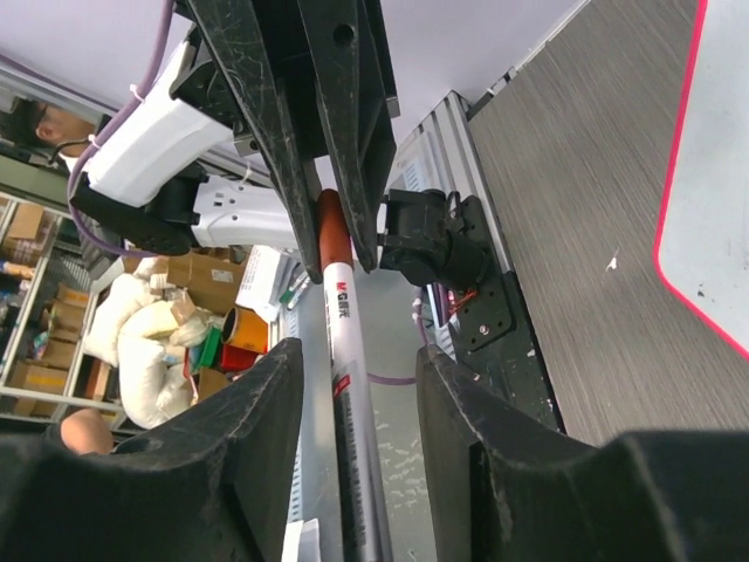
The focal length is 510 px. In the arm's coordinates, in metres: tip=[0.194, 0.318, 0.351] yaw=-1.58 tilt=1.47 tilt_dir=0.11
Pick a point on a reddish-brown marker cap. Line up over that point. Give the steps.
Reddish-brown marker cap: pixel (336, 239)
Spot straight below the gripper: (359, 348)
Offset right in the picture ≈ -0.007 m
Offset up in the picture ≈ 0.043 m
Picture right, in the arm's axes = (cos(yaw), sin(yaw)) = (cos(-1.58), sin(-1.58)) = (-0.009, -1.000)
Picture up, in the arm's axes = (-sin(yaw), cos(yaw)) = (1.000, -0.009)
Move = offset right × picture right + offset up × picture up = -0.007 × (-0.009, -1.000) + 0.043 × (1.000, -0.009) = (0.043, 0.007) m
Goal = tip + move = (0.194, 0.318) + (0.043, 0.007) = (0.237, 0.325) m
Length of the move = √(0.043² + 0.007²) = 0.044 m
Lined up to begin with (within 0.02 m)? 0.044 ≥ 0.02, so no
